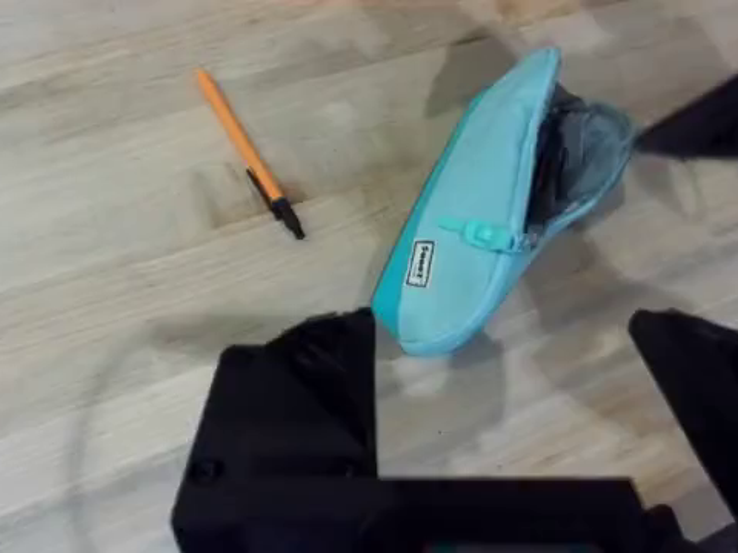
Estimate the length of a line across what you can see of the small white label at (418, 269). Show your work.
Actual size ≈ 3.2 cm
Endpoints: (416, 286), (424, 241)
Size in pixels = √((424 − 416)² + (286 − 241)²) = 46 px
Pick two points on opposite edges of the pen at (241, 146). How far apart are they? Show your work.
Actual size ≈ 14.3 cm
Endpoints: (197, 73), (298, 238)
Size in pixels = √((298 − 197)² + (238 − 73)²) = 193 px
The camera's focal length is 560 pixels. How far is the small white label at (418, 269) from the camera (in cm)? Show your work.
Depth = focal length × actual size / size in pixels = 560 × 3.2 / 46 = 39.0 cm
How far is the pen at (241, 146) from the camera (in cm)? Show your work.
Depth = focal length × actual size / size in pixels = 560 × 14.3 / 193 = 41.5 cm
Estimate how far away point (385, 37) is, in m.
0.451
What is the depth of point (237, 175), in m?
0.413
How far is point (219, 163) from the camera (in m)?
0.412
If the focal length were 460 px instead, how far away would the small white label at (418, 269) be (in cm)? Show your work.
Depth = focal length × actual size / size in pixels = 460 × 3.2 / 46 = 32.0 cm
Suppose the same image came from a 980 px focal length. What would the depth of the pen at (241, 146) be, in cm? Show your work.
Depth = focal length × actual size / size in pixels = 980 × 14.3 / 193 = 72.6 cm
